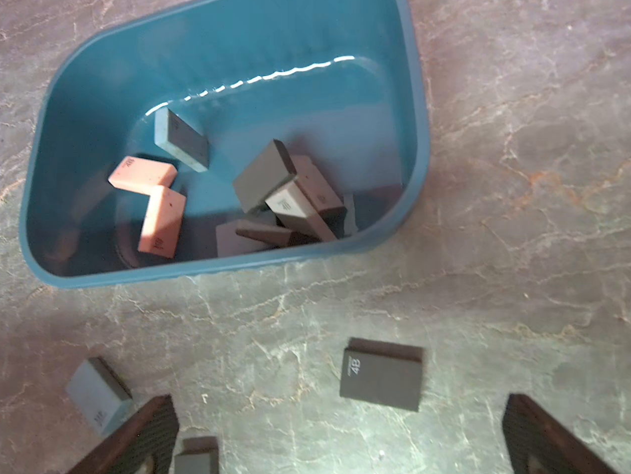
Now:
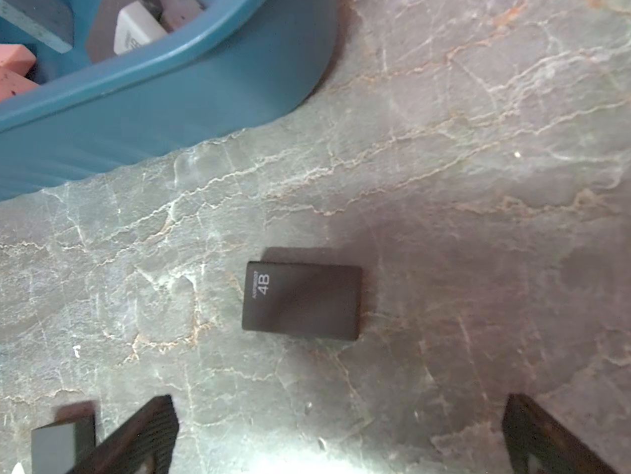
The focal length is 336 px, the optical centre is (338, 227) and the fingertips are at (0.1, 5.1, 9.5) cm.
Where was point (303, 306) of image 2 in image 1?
[383, 384]
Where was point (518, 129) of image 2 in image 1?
[527, 278]
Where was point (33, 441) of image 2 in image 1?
[176, 465]
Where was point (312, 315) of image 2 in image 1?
[388, 390]
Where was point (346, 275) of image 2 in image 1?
[413, 366]
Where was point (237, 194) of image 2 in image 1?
[332, 296]
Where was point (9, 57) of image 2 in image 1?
[163, 174]
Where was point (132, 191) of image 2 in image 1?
[251, 282]
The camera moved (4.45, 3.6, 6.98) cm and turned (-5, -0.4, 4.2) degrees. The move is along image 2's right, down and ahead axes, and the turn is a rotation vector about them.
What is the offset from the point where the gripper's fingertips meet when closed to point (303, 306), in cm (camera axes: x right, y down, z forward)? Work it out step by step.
Same point in image 1: (383, 384)
Lens distortion: small
With the camera's turn undone = (383, 384) rotated by (5, 0.4, -4.2) degrees = (394, 346)
Parallax in x = 394 - 303 = 91 px
Pixels from centre = 394 - 338 = 56 px
Depth = (focal length * move right - pixels from centre * move ahead) / parallax = (336 * 4.45 - 56 * 6.98) / 91 = (1495.2 - 390.88) / 91 = 1104.32 / 91 = 12.1 cm
Right of the camera ≈ -1.3 cm
Down from the camera ≈ 2.7 cm
Offset = (right, down, depth) - fingertips = (-1.3, 2.7, 12.1) - (0.1, 5.1, 9.5) = (-1.4, -2.4, 2.6) cm
Between the fingers? no
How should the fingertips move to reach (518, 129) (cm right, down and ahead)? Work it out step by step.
Same point in image 1: (527, 278)
Lens distortion: small, but non-square pixels can throw off triangulation
Depth ≈ 12.3 cm
Right of the camera ≈ 6.6 cm
Down from the camera ≈ -3.3 cm
Offset = (right, down, depth) - fingertips = (6.6, -3.3, 12.3) - (0.1, 5.1, 9.5) = (6.5, -8.4, 2.8) cm
Between the fingers? no
